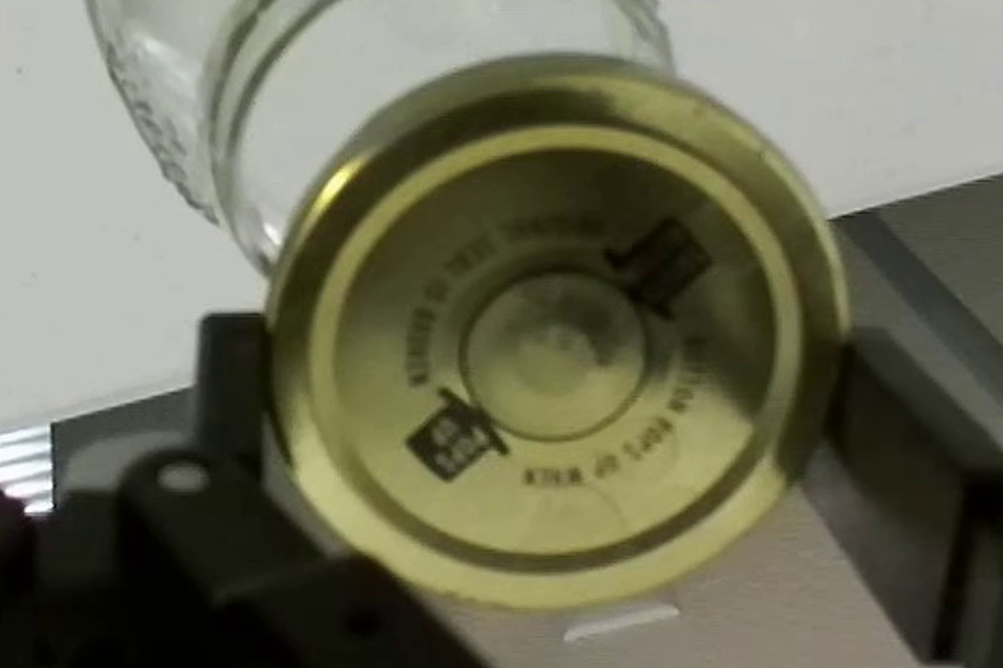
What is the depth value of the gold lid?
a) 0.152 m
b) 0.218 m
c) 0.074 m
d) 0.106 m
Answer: a
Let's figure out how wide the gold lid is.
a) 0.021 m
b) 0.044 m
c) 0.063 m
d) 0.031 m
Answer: c
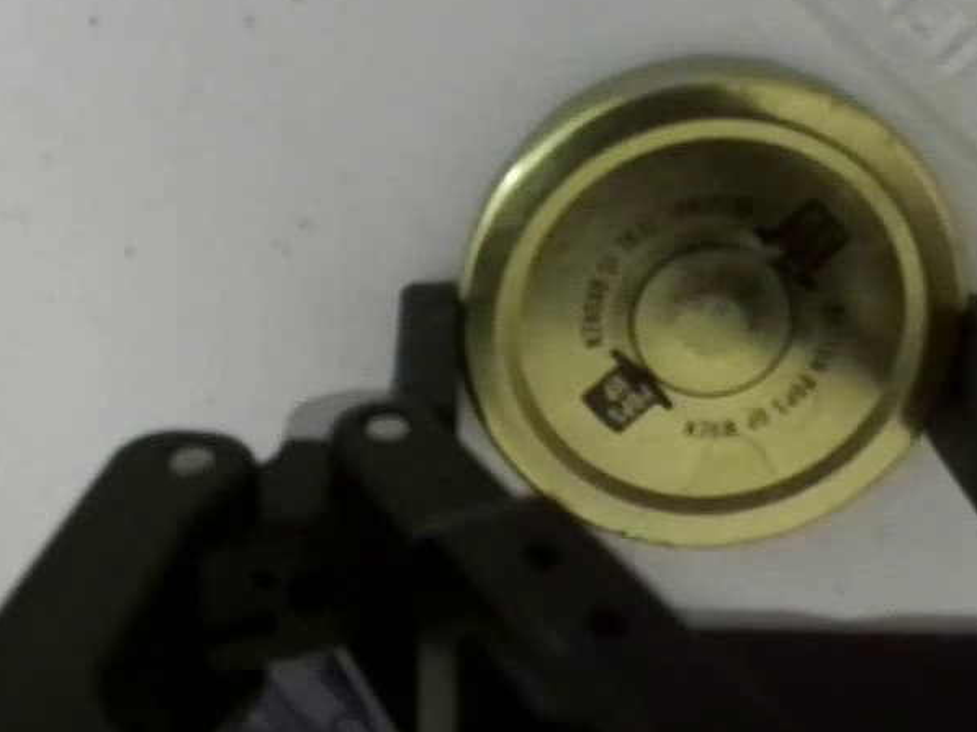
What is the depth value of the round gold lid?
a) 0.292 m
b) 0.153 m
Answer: b
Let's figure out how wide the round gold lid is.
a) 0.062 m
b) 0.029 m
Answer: a
